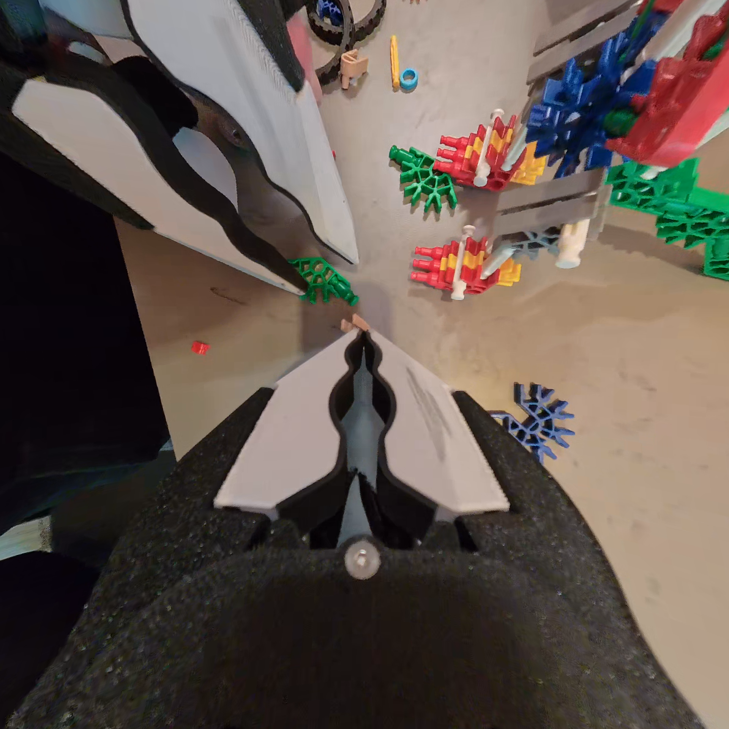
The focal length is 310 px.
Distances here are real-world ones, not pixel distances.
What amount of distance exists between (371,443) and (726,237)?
0.548 ft

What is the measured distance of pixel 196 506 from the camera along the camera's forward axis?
63mm

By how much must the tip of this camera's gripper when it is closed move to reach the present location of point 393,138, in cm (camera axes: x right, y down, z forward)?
(1.5, -10.7, 1.2)

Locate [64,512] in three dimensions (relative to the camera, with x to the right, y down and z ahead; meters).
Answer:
(-0.687, 0.339, 0.701)

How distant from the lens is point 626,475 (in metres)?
0.14

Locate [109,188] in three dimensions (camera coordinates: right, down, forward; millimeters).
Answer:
(-84, -58, 101)

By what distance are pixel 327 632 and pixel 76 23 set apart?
16.4 cm

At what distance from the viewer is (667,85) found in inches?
2.38

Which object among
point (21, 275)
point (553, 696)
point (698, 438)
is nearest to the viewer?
point (553, 696)

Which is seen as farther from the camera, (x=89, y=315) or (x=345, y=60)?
(x=89, y=315)

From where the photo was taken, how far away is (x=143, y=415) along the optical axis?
238mm

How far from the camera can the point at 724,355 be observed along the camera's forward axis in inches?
5.50

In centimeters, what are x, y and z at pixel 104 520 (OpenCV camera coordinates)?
(-59.0, 35.5, 69.5)

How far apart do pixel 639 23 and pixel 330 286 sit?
5.00 inches

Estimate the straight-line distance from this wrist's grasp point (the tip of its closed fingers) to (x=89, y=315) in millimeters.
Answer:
178

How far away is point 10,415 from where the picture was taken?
6.24 inches

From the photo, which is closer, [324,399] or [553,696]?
[553,696]

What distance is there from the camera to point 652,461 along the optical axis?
142mm

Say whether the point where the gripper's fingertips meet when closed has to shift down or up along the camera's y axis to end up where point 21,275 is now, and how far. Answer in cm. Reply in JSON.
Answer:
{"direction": "up", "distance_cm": 3.3}

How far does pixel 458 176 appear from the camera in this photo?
151 mm

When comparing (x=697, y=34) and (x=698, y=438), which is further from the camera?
(x=698, y=438)

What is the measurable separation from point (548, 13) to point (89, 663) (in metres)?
0.28

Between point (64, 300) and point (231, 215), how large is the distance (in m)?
0.14

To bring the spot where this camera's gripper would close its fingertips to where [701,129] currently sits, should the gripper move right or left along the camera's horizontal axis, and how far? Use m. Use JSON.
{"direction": "right", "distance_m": 0.060}

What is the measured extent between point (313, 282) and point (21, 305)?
157 millimetres

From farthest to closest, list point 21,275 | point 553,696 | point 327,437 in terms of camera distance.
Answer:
point 21,275 > point 327,437 > point 553,696

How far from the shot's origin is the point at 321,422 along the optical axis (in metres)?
0.08
